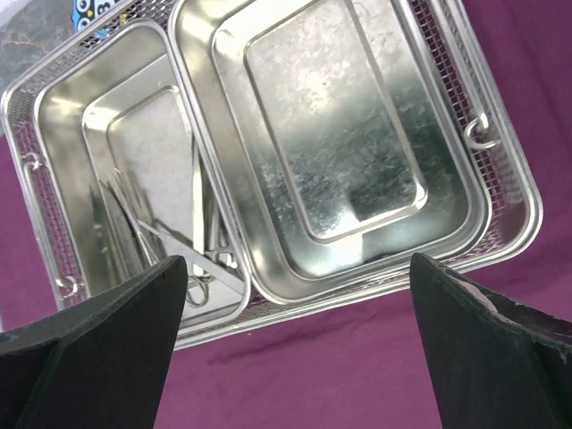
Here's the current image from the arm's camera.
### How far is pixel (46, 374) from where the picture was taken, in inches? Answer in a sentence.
The camera sees pixel (46, 374) at a depth of 2.7 in.

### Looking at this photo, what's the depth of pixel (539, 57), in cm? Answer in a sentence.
The depth of pixel (539, 57) is 23.5 cm.

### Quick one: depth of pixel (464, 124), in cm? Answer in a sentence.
Along the camera's viewing axis, pixel (464, 124) is 20.6 cm out.

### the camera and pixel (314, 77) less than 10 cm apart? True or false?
False

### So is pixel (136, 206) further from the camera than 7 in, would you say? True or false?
True

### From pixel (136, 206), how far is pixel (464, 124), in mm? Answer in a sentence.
As the crow flies, pixel (136, 206) to pixel (464, 124) is 289 mm.

